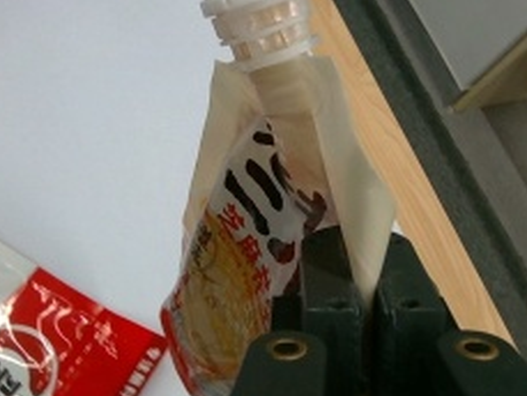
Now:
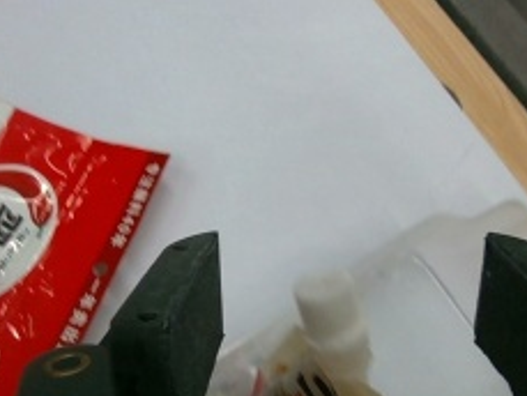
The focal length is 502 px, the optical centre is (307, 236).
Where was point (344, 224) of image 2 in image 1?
out of view
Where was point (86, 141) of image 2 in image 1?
[97, 309]
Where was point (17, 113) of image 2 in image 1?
[38, 272]
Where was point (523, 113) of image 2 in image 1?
[494, 314]
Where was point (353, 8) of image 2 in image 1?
hidden
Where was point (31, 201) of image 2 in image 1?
[32, 367]
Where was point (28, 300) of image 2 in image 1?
out of view
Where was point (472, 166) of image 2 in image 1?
hidden
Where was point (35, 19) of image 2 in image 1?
[75, 177]
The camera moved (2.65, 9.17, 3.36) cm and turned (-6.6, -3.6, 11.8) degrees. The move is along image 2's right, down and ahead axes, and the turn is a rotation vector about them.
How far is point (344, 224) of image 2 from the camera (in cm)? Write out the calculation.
Match in image 1: out of view, so can't triangulate
Depth by eye ≈ 33.9 cm
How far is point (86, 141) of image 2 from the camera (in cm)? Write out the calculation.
Match in image 1: (97, 309)
Lens distortion: small
Without the rotation = (97, 309) rotated by (6.6, 3.6, -11.8) degrees = (148, 287)
Parallax in y = 287 − 141 = 146 px
Pixels from centre = 287 − 236 = 51 px
Depth = (focal length × move down − pixels from centre × move ahead) ÷ parallax = (502 × 9.17 − 51 × 3.36) ÷ 146 = (4603.34 − 171.36) ÷ 146 = 4431.98 ÷ 146 = 30.4 cm
